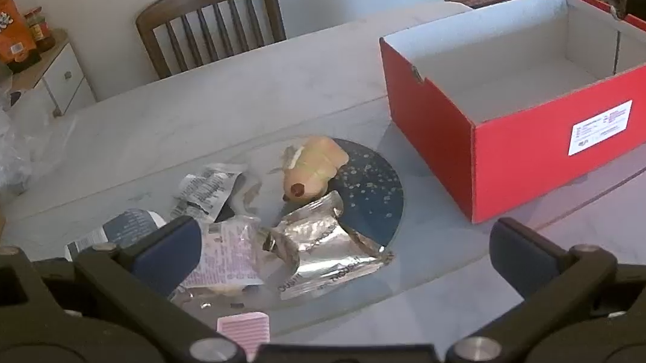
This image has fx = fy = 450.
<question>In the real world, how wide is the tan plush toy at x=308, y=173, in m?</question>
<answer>It measures about 0.042 m.</answer>
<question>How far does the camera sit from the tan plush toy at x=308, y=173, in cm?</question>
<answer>Estimated at 43.5 cm.</answer>
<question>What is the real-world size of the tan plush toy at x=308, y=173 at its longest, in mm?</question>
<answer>My estimate is 75 mm.</answer>
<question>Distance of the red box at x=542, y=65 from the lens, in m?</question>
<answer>It's 0.583 m away.</answer>
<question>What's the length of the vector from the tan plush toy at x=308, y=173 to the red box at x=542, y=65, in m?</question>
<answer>The distance is about 0.367 m.</answer>
